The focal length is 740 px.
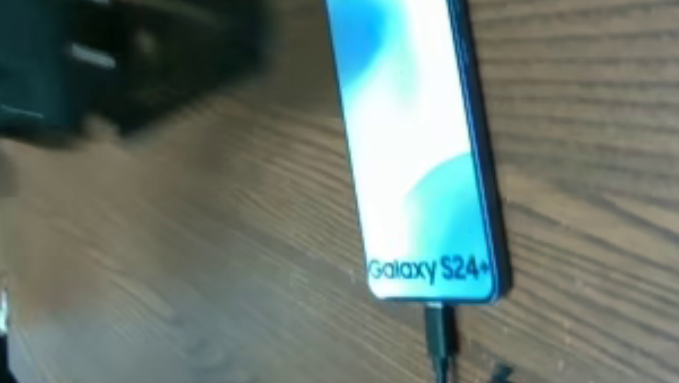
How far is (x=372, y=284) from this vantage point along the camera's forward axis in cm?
33.2

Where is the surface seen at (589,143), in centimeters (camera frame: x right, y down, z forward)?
(8.3, -1.6, 25.1)

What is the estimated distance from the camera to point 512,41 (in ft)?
0.89

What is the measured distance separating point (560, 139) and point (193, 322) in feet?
1.01

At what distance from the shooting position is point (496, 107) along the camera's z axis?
0.28m

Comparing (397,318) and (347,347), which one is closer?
(397,318)

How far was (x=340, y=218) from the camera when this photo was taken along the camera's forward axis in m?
0.36

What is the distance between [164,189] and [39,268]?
32.3cm

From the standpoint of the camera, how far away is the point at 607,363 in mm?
256

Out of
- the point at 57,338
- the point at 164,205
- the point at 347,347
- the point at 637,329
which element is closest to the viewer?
the point at 637,329

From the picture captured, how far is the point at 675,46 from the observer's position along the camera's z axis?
0.742ft

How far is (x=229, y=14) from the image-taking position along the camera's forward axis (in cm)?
25.0

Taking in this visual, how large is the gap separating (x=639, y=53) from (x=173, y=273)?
35.5cm

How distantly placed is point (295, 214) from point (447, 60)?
5.39 inches

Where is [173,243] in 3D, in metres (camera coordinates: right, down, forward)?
(-0.115, 0.035, 0.500)

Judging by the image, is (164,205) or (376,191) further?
(164,205)

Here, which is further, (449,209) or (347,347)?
(347,347)

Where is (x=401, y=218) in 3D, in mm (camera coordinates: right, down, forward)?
(25, 11, 312)

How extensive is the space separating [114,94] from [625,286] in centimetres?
17.8

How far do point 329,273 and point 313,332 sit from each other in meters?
0.04

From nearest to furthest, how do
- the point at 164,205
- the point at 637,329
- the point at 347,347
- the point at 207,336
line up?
the point at 637,329
the point at 347,347
the point at 207,336
the point at 164,205

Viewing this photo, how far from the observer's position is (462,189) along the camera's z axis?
283 mm

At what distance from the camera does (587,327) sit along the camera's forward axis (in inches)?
10.25
